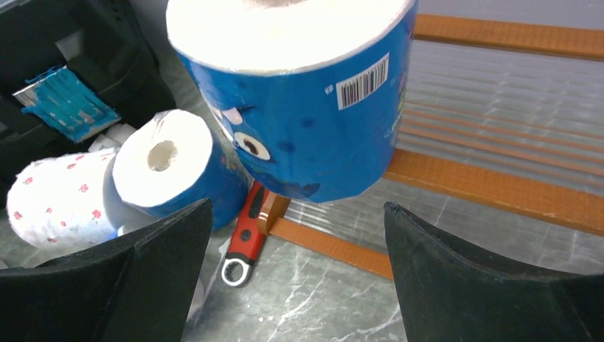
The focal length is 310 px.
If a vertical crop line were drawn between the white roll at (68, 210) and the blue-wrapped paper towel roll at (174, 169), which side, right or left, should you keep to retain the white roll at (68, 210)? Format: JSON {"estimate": "left"}
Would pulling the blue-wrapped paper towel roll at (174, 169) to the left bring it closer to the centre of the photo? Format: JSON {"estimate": "no"}
